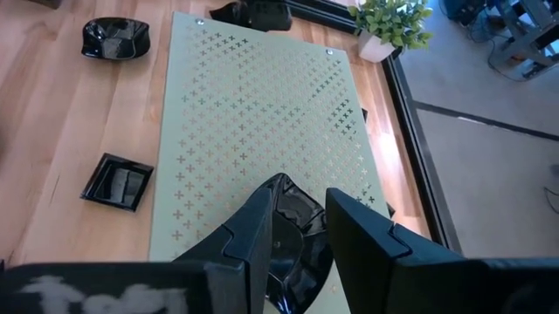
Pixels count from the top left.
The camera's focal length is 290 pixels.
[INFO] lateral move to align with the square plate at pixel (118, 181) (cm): left: 20.9
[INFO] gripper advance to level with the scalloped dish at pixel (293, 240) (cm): 9.3
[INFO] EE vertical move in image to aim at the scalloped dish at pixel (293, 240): down
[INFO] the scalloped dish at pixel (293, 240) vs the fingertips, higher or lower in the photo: lower
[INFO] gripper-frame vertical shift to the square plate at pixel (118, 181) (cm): down: 9.8
